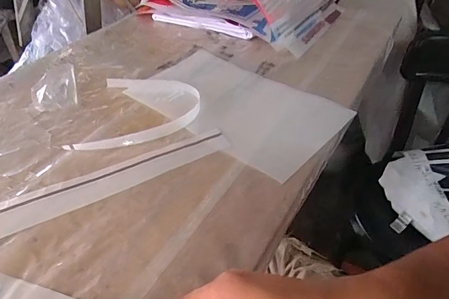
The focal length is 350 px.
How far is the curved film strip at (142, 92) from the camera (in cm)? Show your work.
Endpoints: (63, 147), (199, 93)
Actual span ~ 21.7 cm
Apparent span = sqrt((199 - 63)**2 + (147 - 93)**2) = 146 px
Depth = focal length * actual span / apparent span = 350 * 21.7 / 146 = 52.0 cm
